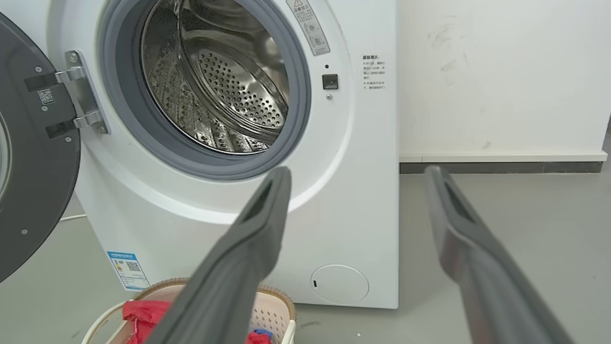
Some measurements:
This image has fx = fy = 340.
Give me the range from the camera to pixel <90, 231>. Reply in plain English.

Somewhere near 1.131 meters.

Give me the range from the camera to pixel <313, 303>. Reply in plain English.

Somewhere near 0.707 meters.

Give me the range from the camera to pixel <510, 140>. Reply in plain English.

Somewhere near 1.016 meters.

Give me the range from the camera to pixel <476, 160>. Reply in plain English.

Somewhere near 1.067 meters.

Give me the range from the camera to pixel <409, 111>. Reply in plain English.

Somewhere near 1.059 meters.

